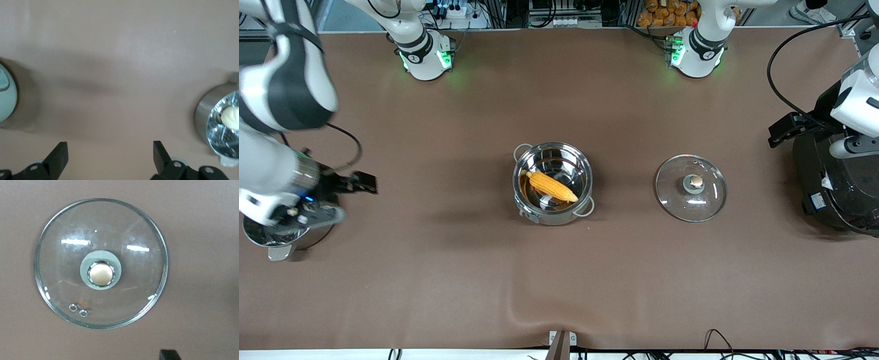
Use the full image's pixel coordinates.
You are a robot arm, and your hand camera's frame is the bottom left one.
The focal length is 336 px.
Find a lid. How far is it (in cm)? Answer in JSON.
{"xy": [102, 263], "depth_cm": 54.3}
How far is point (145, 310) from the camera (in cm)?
61.4
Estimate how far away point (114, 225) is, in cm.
59.7
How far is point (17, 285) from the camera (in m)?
0.62
